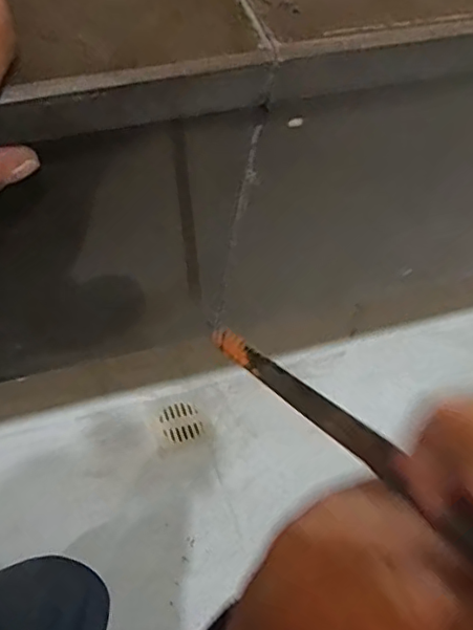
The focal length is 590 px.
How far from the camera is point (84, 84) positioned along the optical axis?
0.193m

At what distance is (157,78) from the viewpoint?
0.202 m

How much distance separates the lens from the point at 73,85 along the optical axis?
19.2 cm

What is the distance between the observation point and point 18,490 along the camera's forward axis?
2.887 ft

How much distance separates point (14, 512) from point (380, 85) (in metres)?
0.835

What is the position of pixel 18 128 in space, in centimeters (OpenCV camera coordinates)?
(-7.3, -6.1, 19.6)

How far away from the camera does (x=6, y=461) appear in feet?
2.958

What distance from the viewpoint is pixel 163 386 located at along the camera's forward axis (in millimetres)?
1046

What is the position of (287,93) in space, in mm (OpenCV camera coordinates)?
(18, -80, 228)

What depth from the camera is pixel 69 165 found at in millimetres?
225

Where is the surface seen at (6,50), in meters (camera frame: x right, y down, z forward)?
(-0.071, -0.080, 0.183)

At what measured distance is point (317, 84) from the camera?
9.03 inches

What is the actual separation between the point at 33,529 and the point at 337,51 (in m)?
0.836

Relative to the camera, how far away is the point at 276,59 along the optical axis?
21.4cm

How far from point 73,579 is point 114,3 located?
0.616 metres
